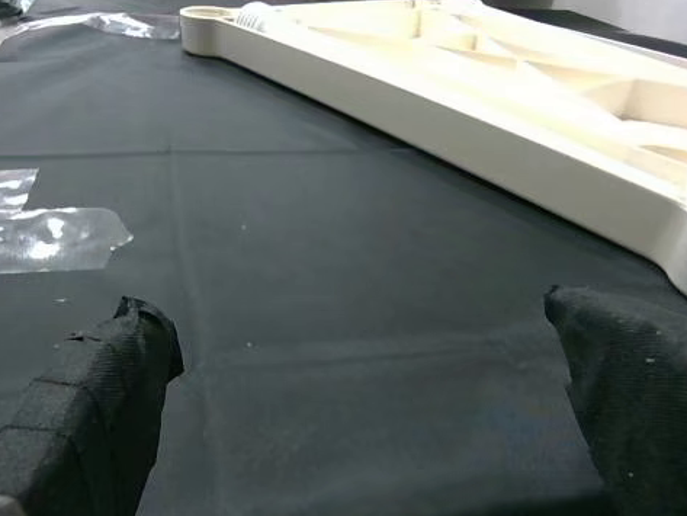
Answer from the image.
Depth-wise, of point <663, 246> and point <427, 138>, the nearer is point <663, 246>.
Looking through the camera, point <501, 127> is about 36 centimeters away.
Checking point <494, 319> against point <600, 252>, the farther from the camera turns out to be point <600, 252>.
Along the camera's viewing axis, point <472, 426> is 19 centimeters out.
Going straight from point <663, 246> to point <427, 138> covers 16 centimeters.
